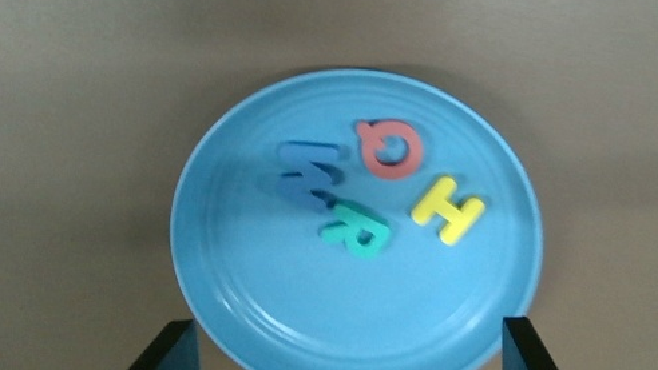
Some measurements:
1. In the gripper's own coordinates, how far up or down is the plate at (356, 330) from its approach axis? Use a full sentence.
The up/down offset of the plate at (356, 330) from the tool axis, in the gripper's own frame, is 7.1 cm down.
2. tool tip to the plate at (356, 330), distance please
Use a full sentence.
The Euclidean distance from the gripper fingertips to the plate at (356, 330) is 15.3 cm.
